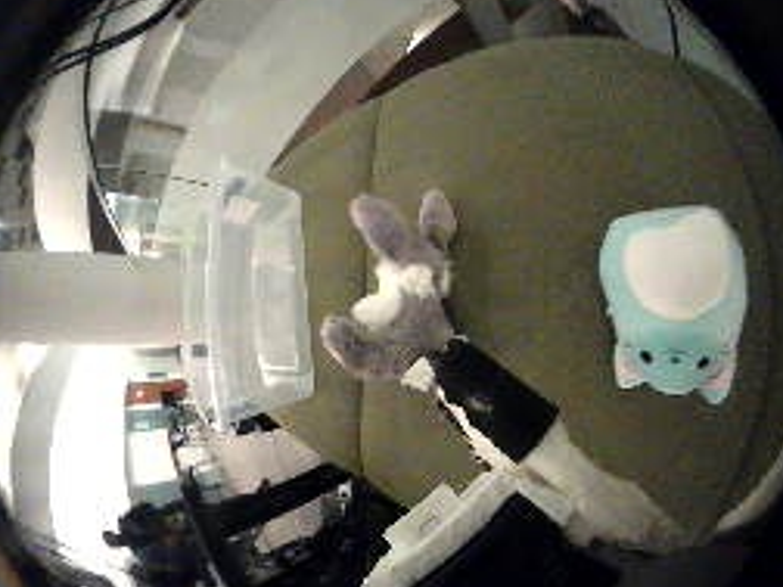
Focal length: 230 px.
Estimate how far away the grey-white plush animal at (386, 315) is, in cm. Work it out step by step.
Real size ~ 16.1 cm
Edge pixels: (385, 378), (390, 204)
Apparent size = sqrt((390 - 385)**2 + (378 - 204)**2) = 174 px
Depth = focal length * real size / apparent size = 230 * 16.1 / 174 = 21.3 cm
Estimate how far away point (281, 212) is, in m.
0.392
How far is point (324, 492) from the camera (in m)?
0.437
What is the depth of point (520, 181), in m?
0.205
